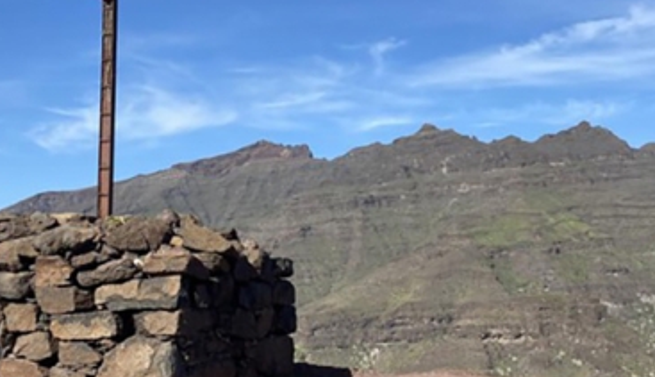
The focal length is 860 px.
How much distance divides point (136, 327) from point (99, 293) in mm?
763

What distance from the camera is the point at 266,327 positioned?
15.0 meters

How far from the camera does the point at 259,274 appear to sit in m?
15.0

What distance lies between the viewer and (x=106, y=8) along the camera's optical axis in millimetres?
14740

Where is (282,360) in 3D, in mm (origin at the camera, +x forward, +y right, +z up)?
(15400, -802, -3029)

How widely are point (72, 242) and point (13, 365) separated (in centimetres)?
201

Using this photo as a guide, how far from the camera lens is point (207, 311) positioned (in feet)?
41.8

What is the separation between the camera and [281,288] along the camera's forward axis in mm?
16015

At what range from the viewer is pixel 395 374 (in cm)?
1644

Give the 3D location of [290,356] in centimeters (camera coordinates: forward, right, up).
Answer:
(1566, -69, -301)

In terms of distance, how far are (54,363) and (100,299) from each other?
4.01 feet

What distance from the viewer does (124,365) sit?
11.6 meters

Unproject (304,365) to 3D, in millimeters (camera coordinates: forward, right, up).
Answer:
(16671, -459, -3372)

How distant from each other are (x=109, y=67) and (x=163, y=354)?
5554mm

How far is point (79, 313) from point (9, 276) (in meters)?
1.51

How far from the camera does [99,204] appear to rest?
1462cm

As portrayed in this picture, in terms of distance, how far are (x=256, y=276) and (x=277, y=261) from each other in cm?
164

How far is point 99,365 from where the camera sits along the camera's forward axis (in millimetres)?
11878
